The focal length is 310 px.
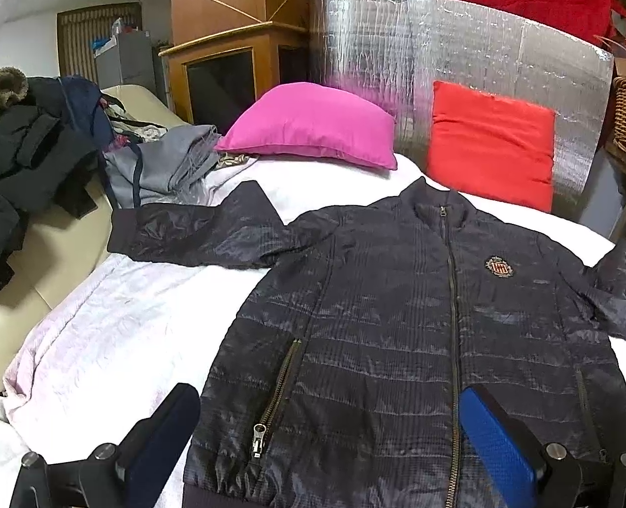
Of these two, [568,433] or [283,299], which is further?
[283,299]

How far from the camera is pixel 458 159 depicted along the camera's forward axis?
0.798 m

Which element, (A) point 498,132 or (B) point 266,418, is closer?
(B) point 266,418

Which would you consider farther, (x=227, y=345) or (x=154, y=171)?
(x=154, y=171)

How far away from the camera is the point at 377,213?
0.548 m

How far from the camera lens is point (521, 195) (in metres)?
0.735

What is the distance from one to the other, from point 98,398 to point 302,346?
0.269 meters

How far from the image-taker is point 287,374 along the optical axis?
10.85 inches

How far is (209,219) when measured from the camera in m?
0.555

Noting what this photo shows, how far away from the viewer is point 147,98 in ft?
2.686

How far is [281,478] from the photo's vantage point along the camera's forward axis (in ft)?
0.613

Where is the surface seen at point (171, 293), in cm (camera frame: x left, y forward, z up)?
(21.3, 42.2, -5.3)

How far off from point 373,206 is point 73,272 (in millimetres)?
611

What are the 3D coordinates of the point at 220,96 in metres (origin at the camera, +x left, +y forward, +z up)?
(0.349, 1.008, 0.602)

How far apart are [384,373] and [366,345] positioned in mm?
39

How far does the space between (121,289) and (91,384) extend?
0.193 m

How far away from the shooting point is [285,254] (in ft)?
1.397

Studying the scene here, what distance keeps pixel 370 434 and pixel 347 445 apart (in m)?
0.023

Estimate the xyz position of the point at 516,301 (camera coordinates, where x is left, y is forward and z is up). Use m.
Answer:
(-0.272, 0.340, -0.055)

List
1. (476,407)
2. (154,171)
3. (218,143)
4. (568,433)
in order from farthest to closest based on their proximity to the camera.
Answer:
(218,143)
(154,171)
(568,433)
(476,407)

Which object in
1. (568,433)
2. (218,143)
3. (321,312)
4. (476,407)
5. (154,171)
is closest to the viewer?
(476,407)

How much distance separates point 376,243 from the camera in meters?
0.469

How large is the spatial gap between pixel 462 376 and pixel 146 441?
28.4cm
